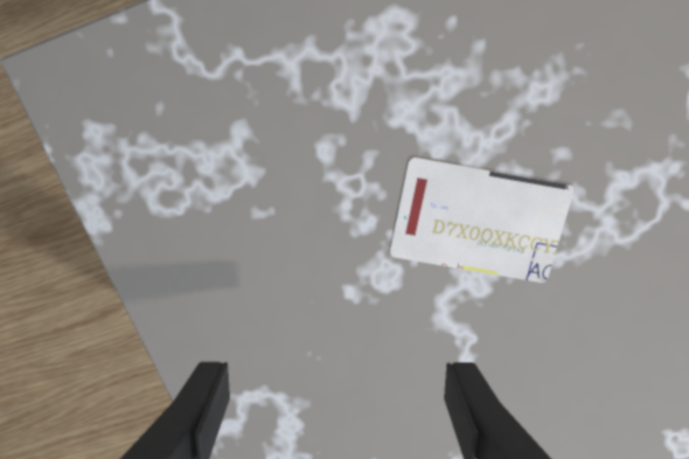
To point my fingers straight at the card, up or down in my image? up
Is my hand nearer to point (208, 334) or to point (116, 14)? point (208, 334)
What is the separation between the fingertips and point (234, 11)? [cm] 17.5
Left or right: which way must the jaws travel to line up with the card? right
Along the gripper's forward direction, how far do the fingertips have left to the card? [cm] 10.6
